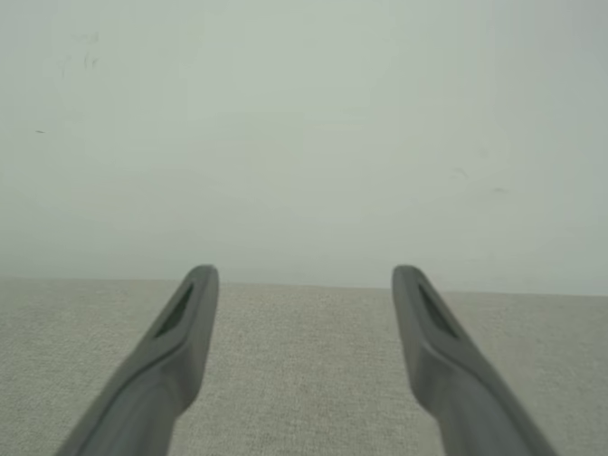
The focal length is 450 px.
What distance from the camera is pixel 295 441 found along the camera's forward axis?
27.6cm

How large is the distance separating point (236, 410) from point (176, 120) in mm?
444

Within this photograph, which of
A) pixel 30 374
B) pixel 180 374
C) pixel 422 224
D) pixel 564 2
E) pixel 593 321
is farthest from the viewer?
pixel 422 224

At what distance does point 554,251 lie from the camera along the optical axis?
606mm

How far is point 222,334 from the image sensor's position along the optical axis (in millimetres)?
395

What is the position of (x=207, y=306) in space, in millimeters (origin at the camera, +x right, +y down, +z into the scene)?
(-22, 17, 97)

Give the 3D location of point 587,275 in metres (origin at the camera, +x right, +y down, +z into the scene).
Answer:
(0.396, 0.066, 0.610)

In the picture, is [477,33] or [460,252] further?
[460,252]

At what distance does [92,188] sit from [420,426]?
0.596m

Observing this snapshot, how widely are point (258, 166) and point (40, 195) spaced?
366 mm

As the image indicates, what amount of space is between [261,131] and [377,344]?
353 mm

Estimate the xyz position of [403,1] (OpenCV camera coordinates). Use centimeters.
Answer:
(11.8, -26.9, 53.5)

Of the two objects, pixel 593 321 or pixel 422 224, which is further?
pixel 422 224

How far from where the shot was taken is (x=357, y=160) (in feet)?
1.987

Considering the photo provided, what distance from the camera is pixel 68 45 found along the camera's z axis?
611 millimetres

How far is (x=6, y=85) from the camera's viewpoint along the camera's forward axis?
2.111ft

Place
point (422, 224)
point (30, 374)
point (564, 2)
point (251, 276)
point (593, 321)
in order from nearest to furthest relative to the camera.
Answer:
1. point (30, 374)
2. point (593, 321)
3. point (564, 2)
4. point (422, 224)
5. point (251, 276)

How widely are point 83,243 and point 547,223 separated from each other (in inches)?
27.63

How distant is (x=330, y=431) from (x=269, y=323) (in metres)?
0.146

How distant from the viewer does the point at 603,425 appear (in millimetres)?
283

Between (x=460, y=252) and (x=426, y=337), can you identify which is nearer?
(x=426, y=337)

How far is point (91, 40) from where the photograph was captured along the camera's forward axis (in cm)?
60.4

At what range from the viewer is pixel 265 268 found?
2.233 ft
